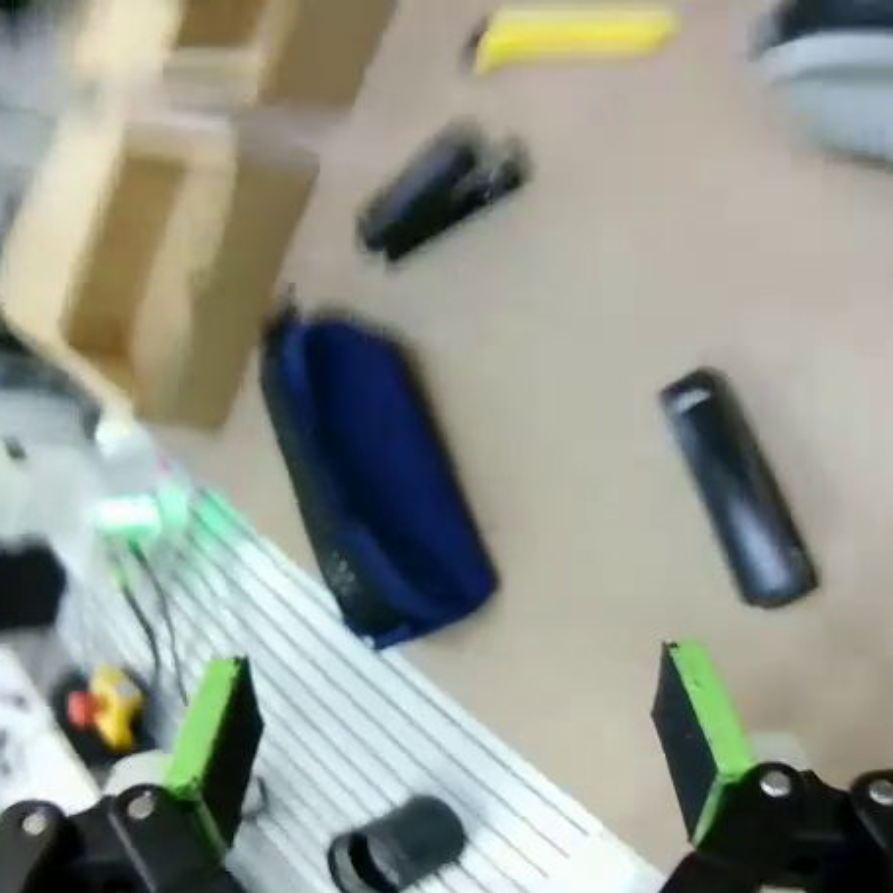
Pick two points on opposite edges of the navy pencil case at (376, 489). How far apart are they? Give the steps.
True span ≈ 20.0 cm
Opposite edges: (310, 319), (433, 633)
Span in pixels = √((433 - 310)² + (633 - 319)²) = 337 px
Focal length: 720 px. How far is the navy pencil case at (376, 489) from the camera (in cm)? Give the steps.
Distance from the camera = focal length × true span / span in pixels = 720 × 20.0 / 337 = 42.7 cm
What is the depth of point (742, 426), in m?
0.32
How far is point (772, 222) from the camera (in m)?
0.32
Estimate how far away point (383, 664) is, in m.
0.65
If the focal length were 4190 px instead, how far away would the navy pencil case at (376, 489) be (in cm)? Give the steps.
Distance from the camera = focal length × true span / span in pixels = 4190 × 20.0 / 337 = 248.7 cm
